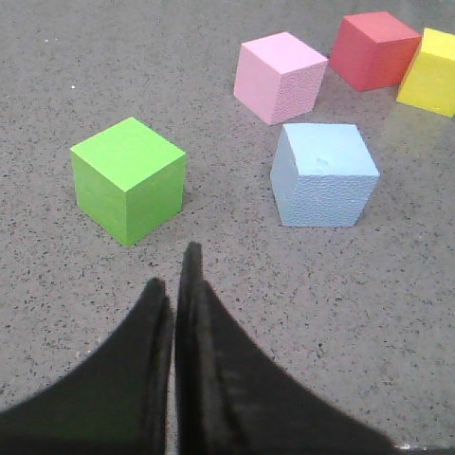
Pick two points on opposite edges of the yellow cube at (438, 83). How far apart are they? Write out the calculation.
True size ≈ 8.0 cm
Edges: (431, 110), (453, 35)
Size in pixels = √((453 − 431)² + (110 − 35)²) = 78 px
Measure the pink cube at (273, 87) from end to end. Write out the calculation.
True size ≈ 9.3 cm
Edges: (263, 120), (290, 34)
Size in pixels = √((290 − 263)² + (120 − 34)²) = 90 px
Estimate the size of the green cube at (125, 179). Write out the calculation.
True size ≈ 9.0 cm
Edges: (82, 210), (174, 145)
Size in pixels = √((174 − 82)² + (210 − 145)²) = 113 px
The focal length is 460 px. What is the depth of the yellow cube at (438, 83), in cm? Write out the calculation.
Depth = focal length × true size / size in pixels = 460 × 8.0 / 78 = 47.2 cm
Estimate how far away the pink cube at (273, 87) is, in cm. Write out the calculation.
Depth = focal length × true size / size in pixels = 460 × 9.3 / 90 = 47.5 cm
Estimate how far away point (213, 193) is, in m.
0.401
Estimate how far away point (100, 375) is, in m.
0.070
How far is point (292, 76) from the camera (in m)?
0.440
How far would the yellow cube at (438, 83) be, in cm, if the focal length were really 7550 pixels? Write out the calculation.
Depth = focal length × true size / size in pixels = 7550 × 8.0 / 78 = 774.4 cm
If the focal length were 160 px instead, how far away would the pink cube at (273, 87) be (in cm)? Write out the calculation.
Depth = focal length × true size / size in pixels = 160 × 9.3 / 90 = 16.5 cm
